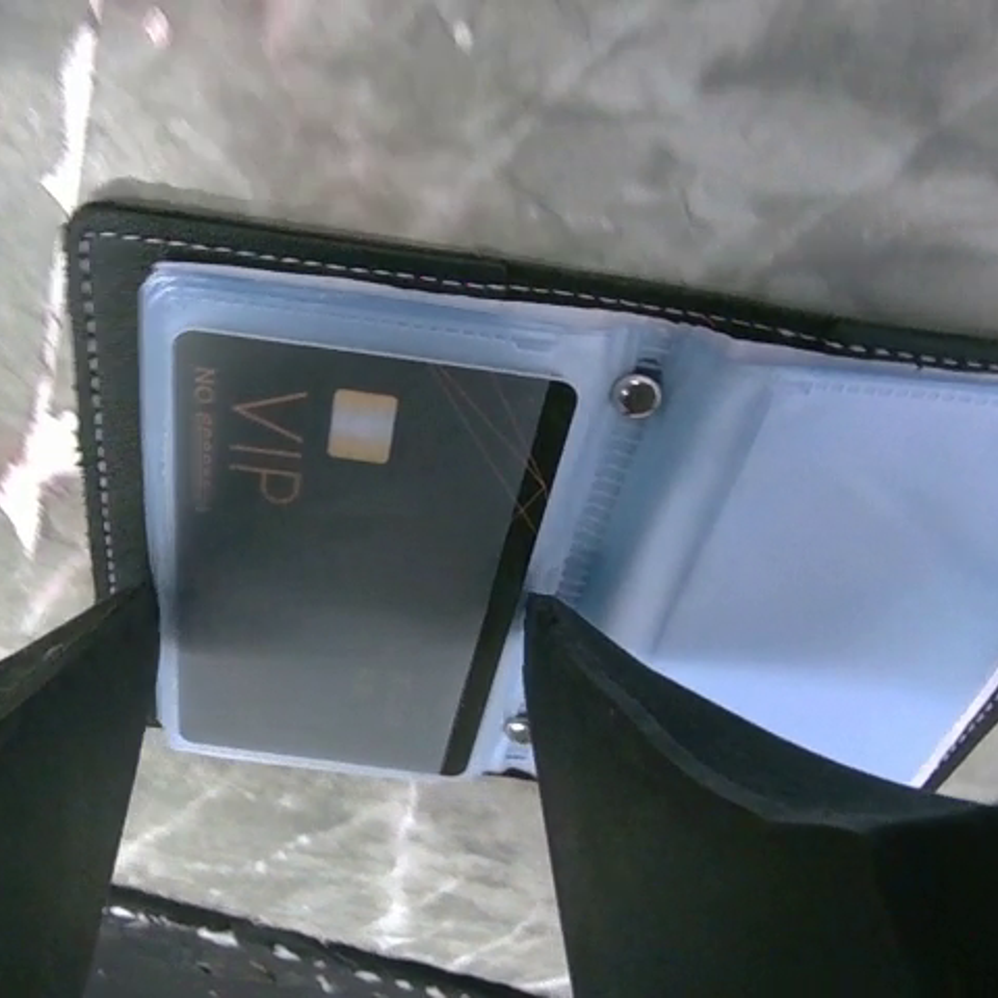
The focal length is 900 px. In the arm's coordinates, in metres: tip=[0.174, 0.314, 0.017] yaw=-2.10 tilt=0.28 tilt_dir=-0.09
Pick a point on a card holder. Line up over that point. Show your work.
Card holder: at (841, 539)
Spot straight below the gripper: (335, 608)
Error right in the picture: about 0.073 m
Error up in the picture: about 0.021 m
Picture right, in the arm's axes = (cos(yaw), sin(yaw)) = (cos(-2.10), sin(-2.10)) = (-0.505, -0.863)
Picture up, in the arm's axes = (-sin(yaw), cos(yaw)) = (0.863, -0.505)
Move = error right * picture right + error up * picture up = 0.073 * (-0.505, -0.863) + 0.021 * (0.863, -0.505) = (-0.019, -0.074) m
Target = tip + move = (0.174, 0.314) + (-0.019, -0.074) = (0.155, 0.240) m
Length of the move = sqrt((-0.019)^2 + (-0.074)^2) = 0.076 m
Lined up already (within 0.02 m)? 0.076 >= 0.02, so no
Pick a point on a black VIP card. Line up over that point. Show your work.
Black VIP card: at (362, 462)
Spot straight below the gripper: (335, 608)
Error right in the picture: about 0.005 m
Error up in the picture: about 0.029 m
Picture right, in the arm's axes = (cos(yaw), sin(yaw)) = (cos(-2.10), sin(-2.10)) = (-0.505, -0.863)
Picture up, in the arm's axes = (-sin(yaw), cos(yaw)) = (0.863, -0.505)
Move = error right * picture right + error up * picture up = 0.005 * (-0.505, -0.863) + 0.029 * (0.863, -0.505) = (0.023, -0.019) m
Target = tip + move = (0.174, 0.314) + (0.023, -0.019) = (0.197, 0.295) m
Length of the move = sqrt(0.023^2 + (-0.019)^2) = 0.030 m
Lined up already (within 0.02 m)? 0.030 >= 0.02, so no
